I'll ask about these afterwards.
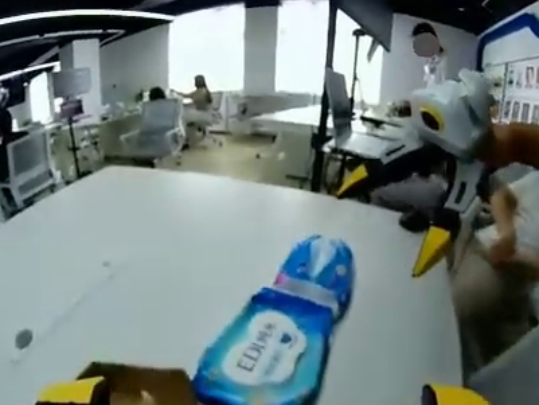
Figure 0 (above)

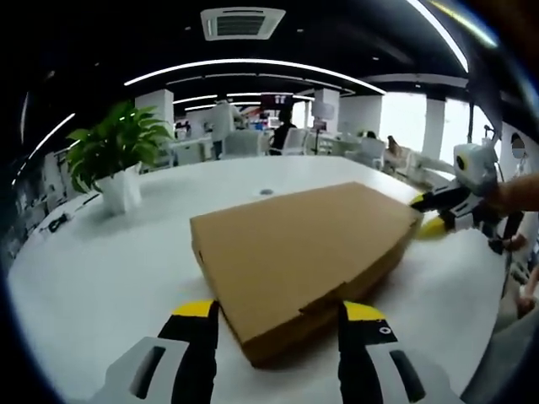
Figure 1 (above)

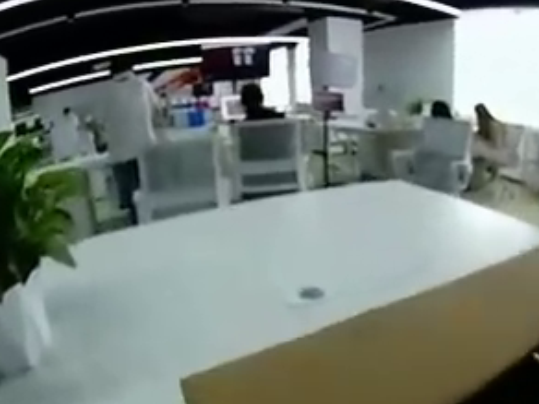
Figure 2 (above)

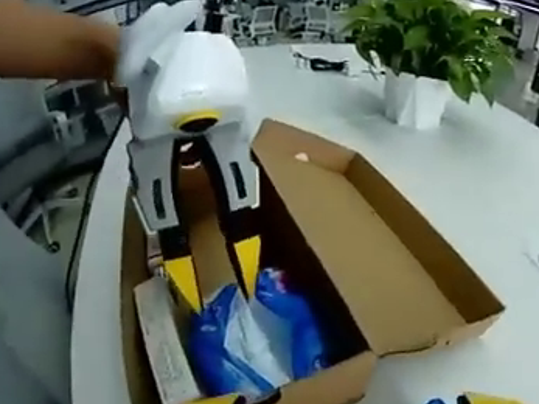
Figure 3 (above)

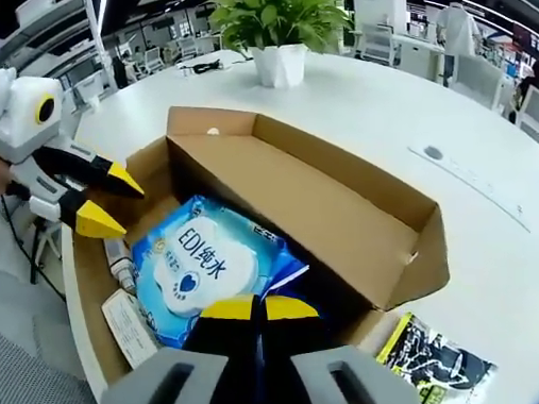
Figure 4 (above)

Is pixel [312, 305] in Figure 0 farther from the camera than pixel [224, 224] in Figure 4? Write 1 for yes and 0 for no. 1
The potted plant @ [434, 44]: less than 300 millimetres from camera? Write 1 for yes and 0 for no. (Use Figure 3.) 0
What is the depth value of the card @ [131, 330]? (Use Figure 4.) 122 millimetres
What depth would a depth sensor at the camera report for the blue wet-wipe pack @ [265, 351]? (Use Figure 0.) 273 millimetres
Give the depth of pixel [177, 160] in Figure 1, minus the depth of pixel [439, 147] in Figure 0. 2479 millimetres
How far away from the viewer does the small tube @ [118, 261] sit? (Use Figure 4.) 202 millimetres
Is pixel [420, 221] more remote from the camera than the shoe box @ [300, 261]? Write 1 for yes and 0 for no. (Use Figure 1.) 1
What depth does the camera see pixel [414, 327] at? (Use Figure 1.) 123 millimetres
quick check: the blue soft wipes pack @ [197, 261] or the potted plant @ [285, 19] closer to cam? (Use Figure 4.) The blue soft wipes pack
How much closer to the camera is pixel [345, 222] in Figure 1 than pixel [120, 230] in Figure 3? 259 millimetres
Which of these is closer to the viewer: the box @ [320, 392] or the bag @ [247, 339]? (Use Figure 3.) The box
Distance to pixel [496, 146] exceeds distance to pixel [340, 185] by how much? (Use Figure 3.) 193 millimetres
